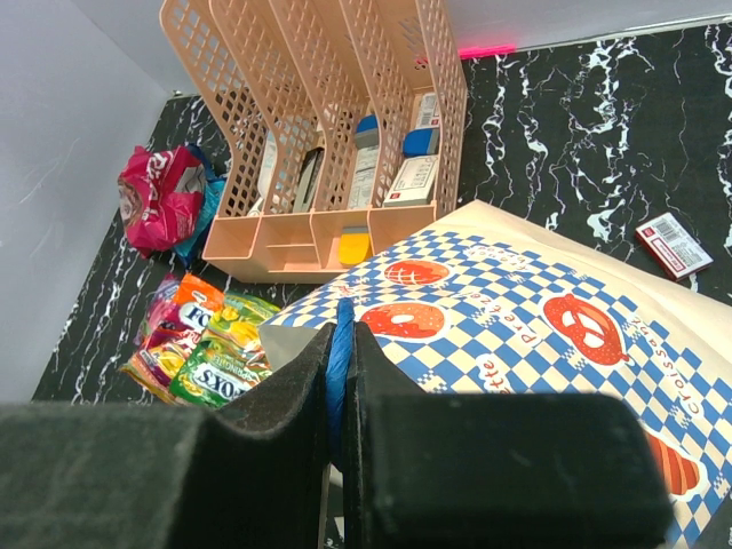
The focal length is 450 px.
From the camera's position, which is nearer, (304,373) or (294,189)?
(304,373)

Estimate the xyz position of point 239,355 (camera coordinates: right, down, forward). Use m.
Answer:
(-0.167, 0.100, 0.591)

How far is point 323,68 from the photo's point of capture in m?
0.598

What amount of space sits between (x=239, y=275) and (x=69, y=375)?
1.244 ft

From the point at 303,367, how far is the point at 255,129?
2.237ft

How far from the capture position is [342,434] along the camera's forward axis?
0.105 metres

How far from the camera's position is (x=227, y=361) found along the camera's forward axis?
59.6cm

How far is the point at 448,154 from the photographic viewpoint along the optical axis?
0.574m

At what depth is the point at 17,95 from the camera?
0.748 meters

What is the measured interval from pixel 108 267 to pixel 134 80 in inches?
15.89

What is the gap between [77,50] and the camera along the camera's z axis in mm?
825

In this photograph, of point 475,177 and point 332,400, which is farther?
point 475,177

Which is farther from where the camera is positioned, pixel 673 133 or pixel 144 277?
pixel 144 277

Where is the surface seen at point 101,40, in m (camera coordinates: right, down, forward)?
(-0.514, -0.461, 0.861)

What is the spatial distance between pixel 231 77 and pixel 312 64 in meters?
0.155

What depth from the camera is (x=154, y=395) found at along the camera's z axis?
2.201 feet

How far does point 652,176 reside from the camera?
0.515 m

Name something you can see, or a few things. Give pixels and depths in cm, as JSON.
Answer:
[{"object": "small red box", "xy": [674, 243], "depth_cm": 46.7}]
